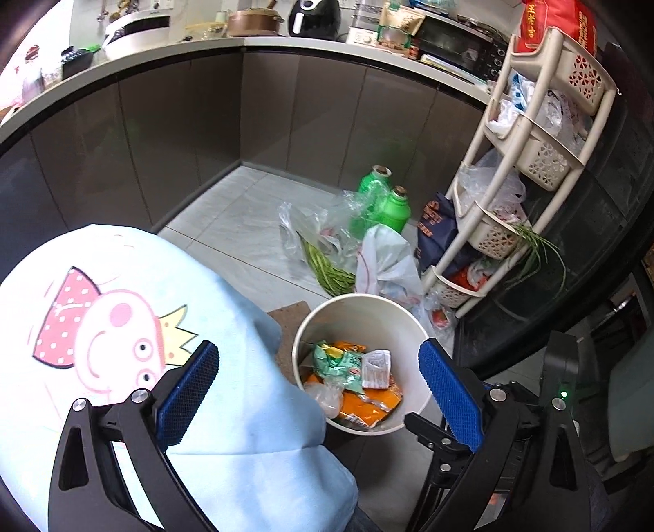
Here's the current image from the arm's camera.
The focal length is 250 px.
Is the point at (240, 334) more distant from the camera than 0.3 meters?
No.
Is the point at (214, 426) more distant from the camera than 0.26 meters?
No.
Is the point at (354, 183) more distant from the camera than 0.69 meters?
Yes.
